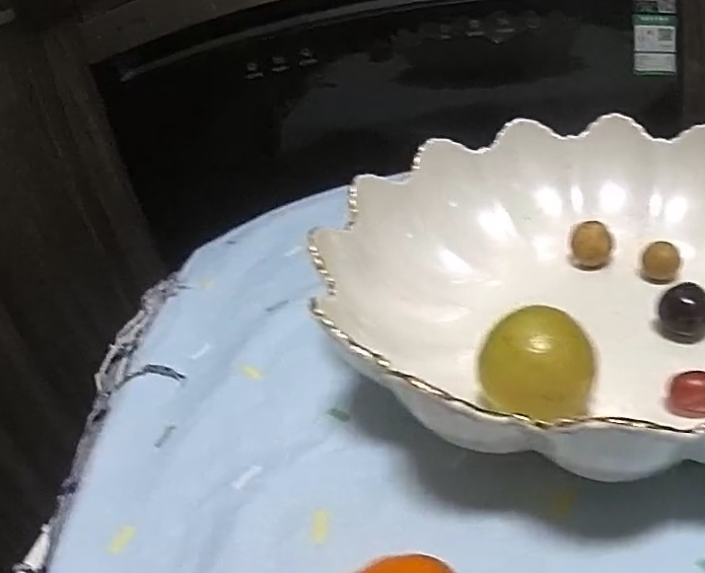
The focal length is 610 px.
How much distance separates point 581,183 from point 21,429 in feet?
1.577

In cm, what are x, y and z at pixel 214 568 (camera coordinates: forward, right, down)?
(21.9, -5.9, 10.7)

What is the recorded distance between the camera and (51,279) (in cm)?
55.3

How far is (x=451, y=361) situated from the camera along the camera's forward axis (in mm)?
277

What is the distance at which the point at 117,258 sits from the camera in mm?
676

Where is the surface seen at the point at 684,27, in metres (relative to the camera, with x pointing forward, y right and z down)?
(0.498, 0.301, -0.277)

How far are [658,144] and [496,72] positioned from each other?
0.244 m

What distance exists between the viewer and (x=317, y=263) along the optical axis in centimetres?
27.4

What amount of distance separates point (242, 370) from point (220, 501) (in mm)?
89

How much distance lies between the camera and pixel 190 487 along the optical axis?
26.1cm

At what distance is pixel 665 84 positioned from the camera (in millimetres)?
532

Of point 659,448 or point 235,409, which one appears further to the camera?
point 235,409

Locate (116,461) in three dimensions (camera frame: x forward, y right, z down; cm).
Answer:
(28.5, -12.3, 8.1)

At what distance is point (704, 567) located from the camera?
6.51 inches

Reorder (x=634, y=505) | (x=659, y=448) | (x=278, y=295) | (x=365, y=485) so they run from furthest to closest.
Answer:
(x=278, y=295)
(x=365, y=485)
(x=634, y=505)
(x=659, y=448)

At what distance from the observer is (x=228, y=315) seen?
14.85 inches

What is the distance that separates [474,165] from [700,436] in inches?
9.68

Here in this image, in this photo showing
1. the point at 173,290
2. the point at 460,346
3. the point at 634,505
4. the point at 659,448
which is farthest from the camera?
the point at 173,290

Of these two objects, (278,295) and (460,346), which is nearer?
(460,346)

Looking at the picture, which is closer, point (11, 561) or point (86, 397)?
point (11, 561)

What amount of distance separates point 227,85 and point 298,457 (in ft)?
1.444

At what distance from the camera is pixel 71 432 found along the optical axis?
1.756 ft

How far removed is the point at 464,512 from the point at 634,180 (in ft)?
0.809
